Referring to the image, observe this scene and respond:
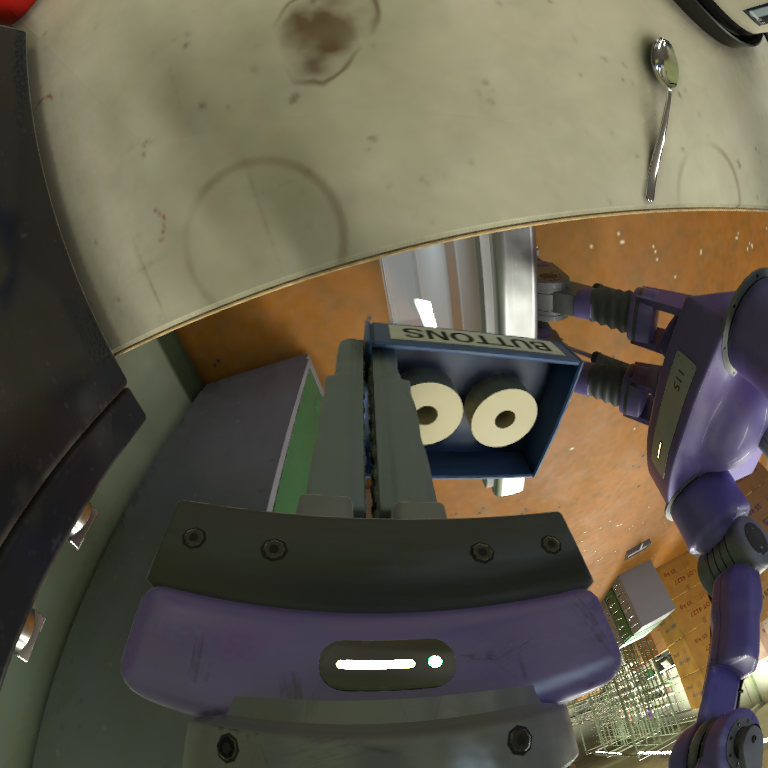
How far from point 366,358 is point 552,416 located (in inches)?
4.34

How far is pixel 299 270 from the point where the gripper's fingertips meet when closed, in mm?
73

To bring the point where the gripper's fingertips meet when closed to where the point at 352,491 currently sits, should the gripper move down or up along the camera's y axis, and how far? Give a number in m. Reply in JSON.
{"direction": "down", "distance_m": 0.040}

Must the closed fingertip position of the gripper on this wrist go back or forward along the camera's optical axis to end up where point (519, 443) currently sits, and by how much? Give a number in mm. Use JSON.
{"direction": "forward", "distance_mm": 40}

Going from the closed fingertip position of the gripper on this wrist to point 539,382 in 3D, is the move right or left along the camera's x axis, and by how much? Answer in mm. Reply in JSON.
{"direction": "right", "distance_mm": 98}

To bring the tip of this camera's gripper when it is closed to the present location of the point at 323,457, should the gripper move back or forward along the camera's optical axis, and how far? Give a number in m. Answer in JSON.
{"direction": "back", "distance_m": 0.078}

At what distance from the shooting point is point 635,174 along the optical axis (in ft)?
0.54

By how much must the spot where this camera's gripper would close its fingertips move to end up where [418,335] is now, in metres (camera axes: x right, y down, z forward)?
(0.024, -0.008, -0.013)

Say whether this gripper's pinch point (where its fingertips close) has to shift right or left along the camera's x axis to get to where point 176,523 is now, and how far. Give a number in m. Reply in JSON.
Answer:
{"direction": "left", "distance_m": 0.030}

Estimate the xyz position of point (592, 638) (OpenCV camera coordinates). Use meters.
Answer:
(0.034, 0.042, 0.039)

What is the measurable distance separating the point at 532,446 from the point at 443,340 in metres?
0.10

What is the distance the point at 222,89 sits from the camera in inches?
5.25

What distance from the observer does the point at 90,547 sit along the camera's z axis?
20.69 inches

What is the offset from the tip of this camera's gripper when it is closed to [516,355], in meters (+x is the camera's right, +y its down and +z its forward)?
(0.069, 0.001, -0.016)

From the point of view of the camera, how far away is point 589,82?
5.26 inches

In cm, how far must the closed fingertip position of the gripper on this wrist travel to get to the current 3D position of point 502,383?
7.1

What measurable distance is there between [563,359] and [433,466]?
0.304 feet

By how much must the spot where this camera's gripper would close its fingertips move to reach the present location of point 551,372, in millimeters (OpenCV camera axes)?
(104, 7, 15)

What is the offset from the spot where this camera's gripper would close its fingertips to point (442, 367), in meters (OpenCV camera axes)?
(0.039, 0.005, 0.010)

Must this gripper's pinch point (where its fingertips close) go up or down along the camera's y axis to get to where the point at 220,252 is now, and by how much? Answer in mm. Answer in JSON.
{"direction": "up", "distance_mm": 66}
